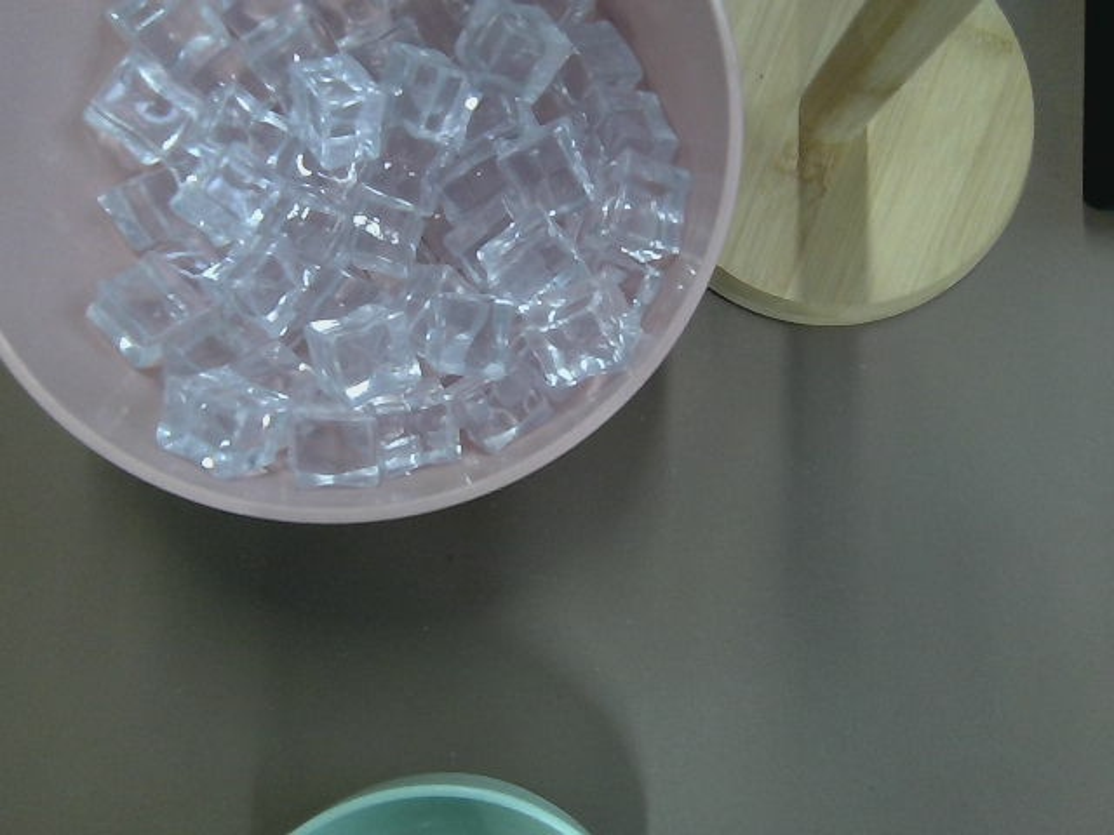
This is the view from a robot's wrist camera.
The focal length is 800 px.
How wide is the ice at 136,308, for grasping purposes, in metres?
0.027
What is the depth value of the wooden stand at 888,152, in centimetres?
29.2
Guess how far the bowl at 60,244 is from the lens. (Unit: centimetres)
22.5
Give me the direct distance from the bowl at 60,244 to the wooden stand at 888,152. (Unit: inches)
10.7
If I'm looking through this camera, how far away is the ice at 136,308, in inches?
9.0
